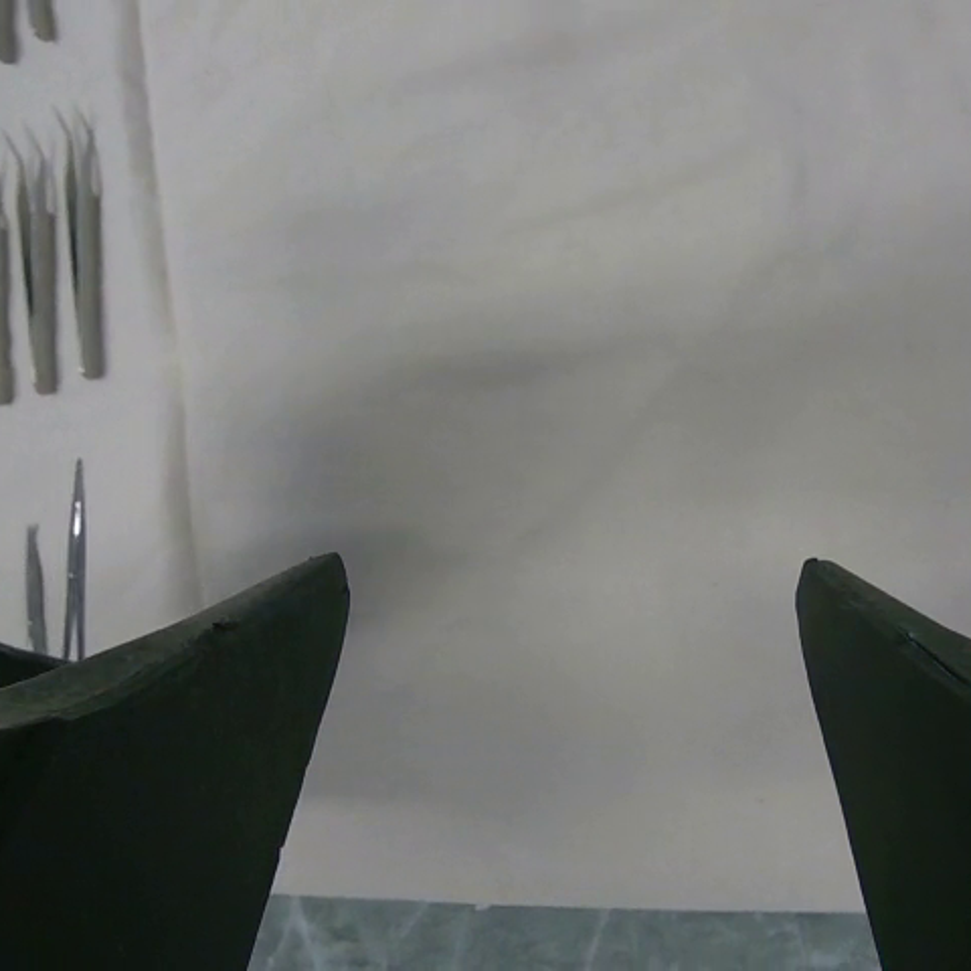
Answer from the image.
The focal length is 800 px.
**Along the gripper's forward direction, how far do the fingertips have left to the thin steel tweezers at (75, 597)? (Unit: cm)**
10.6 centimeters

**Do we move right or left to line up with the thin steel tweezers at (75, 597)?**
Left

